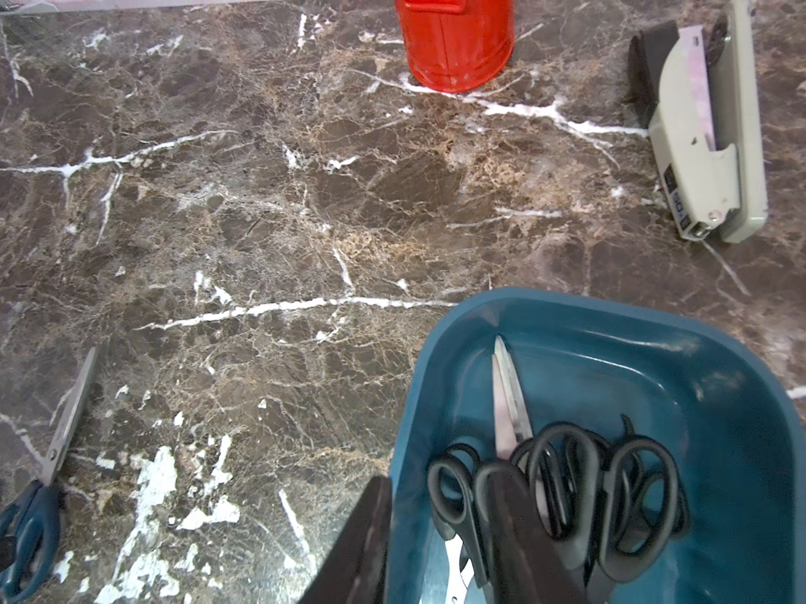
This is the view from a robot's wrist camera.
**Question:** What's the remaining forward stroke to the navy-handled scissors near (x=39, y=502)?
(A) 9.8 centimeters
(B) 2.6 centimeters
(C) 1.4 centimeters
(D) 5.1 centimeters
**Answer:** (A)

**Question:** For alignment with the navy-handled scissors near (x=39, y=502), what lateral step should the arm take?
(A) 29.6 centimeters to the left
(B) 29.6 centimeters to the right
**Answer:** (A)

